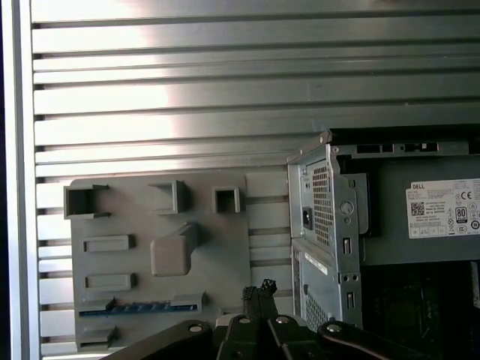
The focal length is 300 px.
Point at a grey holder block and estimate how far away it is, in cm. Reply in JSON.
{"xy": [170, 251], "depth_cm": 23.0}
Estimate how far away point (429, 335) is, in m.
0.360
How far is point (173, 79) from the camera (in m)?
0.381
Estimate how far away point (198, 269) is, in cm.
36.7
